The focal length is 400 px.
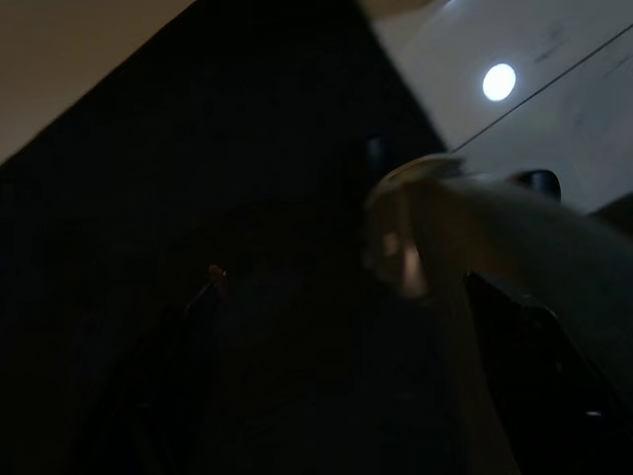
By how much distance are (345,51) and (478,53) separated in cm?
18.5

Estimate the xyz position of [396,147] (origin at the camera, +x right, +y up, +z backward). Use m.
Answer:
(0.109, 0.123, -0.540)

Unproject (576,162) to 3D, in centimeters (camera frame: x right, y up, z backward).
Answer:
(37.4, 10.8, -56.4)

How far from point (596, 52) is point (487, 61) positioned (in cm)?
14.8

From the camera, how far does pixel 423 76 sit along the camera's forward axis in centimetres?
54.2

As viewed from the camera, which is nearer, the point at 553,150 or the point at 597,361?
the point at 597,361

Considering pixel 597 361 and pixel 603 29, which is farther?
pixel 603 29

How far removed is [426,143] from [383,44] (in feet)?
0.483

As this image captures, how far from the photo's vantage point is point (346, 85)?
1.767 ft

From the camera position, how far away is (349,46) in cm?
53.2

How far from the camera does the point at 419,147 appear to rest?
21.36 inches

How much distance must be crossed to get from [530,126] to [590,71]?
0.345ft

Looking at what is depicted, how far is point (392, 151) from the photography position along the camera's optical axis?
21.25 inches

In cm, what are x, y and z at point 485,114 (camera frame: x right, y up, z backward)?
(23.8, 17.4, -55.5)

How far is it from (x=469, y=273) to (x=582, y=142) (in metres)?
0.584

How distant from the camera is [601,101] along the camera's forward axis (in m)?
0.548

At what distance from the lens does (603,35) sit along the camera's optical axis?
1.767 ft

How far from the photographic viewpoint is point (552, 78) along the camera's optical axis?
548 mm

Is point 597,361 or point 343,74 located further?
point 343,74

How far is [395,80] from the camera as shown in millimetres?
539
